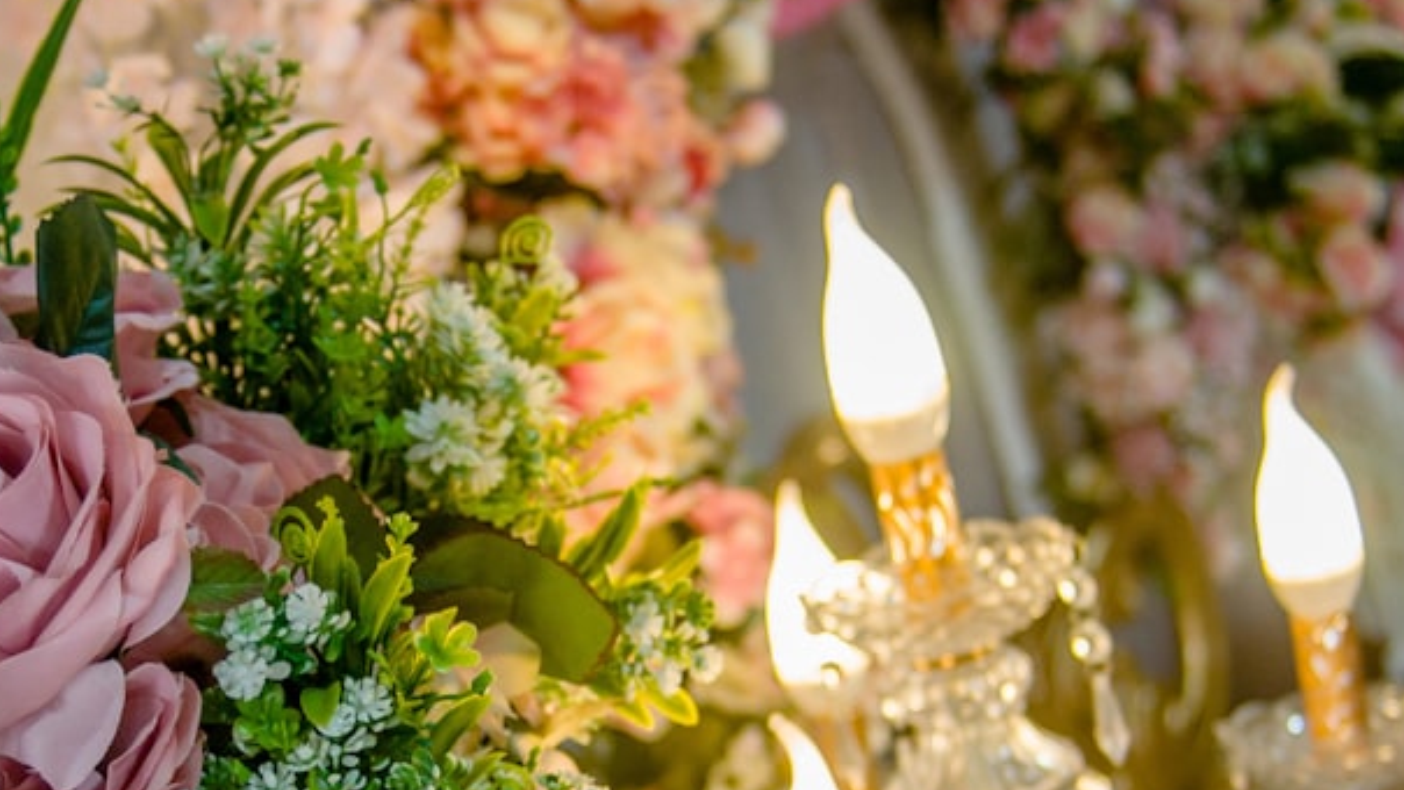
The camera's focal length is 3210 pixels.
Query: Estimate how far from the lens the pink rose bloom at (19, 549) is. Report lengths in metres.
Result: 0.762 metres
